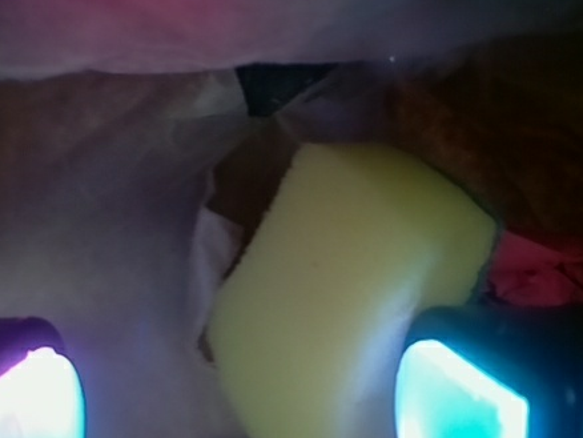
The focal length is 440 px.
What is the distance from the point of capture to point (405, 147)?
110 mm

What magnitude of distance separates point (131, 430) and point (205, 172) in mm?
62

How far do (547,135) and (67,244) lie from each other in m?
0.102

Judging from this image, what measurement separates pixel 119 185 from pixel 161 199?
0.43 inches

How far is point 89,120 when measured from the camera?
90 mm

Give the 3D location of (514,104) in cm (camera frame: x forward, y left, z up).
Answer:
(8.3, -4.1, 2.1)

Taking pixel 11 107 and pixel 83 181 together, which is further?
pixel 83 181

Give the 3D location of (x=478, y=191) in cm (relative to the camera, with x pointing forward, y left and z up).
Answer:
(11.0, -4.4, 0.7)

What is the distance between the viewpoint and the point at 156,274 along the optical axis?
0.102m

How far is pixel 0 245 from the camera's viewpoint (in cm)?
8.7

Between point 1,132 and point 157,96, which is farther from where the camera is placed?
point 157,96

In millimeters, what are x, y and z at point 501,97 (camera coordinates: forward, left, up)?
(84, -39, 22)

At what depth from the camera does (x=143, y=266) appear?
0.333 ft

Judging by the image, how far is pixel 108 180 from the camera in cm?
9.9

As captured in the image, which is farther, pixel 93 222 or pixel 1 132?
pixel 93 222

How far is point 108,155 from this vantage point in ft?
0.319

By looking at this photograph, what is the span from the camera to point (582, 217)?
9.9 centimetres

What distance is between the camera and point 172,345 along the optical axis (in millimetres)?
101

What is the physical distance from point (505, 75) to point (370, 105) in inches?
1.36
